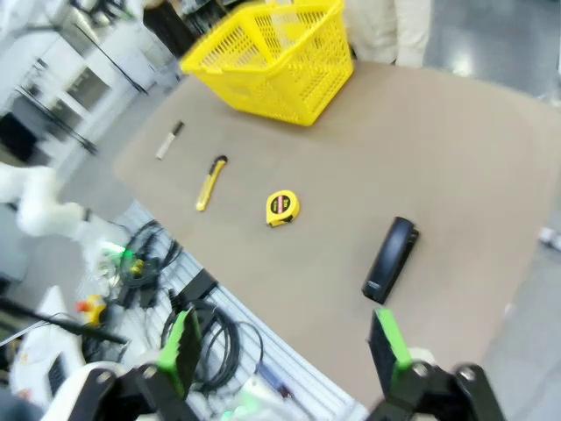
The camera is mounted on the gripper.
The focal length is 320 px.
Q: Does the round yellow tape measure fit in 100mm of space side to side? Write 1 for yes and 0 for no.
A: 1
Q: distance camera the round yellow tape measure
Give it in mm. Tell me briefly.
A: Roughly 552mm from the viewpoint.
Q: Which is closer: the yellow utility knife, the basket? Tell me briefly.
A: the basket
